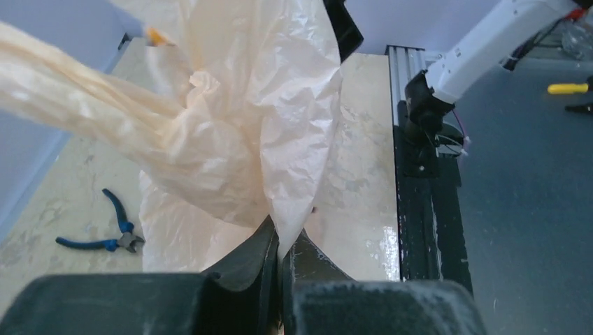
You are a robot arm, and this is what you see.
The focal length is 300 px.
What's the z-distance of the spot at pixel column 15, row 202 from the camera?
About 56.8 cm from the camera.
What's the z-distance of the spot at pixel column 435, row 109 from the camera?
About 52.4 cm from the camera.
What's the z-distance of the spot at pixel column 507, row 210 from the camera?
About 55.5 cm from the camera.
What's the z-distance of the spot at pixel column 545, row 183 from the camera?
About 58.4 cm from the camera.
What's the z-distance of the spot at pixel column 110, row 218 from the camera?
About 55.1 cm from the camera.
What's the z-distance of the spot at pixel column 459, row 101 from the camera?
About 69.7 cm from the camera.
